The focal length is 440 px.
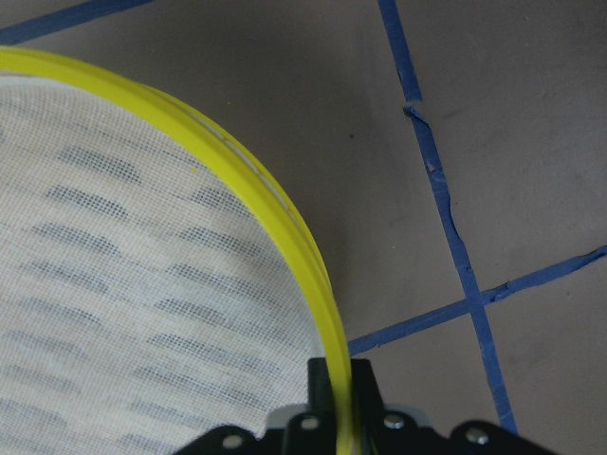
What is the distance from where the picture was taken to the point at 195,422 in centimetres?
16.6

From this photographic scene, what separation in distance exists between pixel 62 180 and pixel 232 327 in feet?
0.256

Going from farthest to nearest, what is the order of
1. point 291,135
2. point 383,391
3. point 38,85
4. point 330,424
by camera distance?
1. point 383,391
2. point 291,135
3. point 38,85
4. point 330,424

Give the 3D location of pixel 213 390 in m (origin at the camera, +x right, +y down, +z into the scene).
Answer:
(-0.034, 0.060, 0.164)

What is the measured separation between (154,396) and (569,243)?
0.265m

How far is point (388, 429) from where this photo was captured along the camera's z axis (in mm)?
110

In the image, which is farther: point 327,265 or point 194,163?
point 327,265

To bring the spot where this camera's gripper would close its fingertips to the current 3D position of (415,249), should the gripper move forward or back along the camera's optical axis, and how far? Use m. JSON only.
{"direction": "forward", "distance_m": 0.117}

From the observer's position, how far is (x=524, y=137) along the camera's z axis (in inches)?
10.84

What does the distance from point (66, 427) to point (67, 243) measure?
0.073 meters

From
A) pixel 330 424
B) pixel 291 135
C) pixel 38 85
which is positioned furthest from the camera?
pixel 291 135

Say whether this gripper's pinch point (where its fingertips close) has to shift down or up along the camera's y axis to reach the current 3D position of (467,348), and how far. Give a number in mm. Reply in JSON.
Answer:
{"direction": "down", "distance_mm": 22}

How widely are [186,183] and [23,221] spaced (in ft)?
0.193

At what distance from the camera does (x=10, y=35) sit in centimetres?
23.8

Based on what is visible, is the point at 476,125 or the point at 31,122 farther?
the point at 476,125

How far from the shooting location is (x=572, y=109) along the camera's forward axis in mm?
276

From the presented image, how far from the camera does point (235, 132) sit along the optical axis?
0.257 meters

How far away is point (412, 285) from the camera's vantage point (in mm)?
280

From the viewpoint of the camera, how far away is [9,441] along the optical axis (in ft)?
0.546

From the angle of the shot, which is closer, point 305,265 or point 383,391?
point 305,265

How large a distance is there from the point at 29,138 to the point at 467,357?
271 millimetres

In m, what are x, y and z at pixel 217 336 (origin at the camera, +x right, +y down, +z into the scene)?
(-0.032, 0.040, 0.161)

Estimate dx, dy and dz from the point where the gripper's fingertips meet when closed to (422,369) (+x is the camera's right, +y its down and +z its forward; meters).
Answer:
(0.065, 0.035, 0.128)

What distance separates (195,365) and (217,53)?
0.571 feet

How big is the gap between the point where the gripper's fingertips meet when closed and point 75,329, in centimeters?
9.9

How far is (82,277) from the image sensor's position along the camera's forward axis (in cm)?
15.8

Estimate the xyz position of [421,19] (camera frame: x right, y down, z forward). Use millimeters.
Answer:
(68, -123, 260)
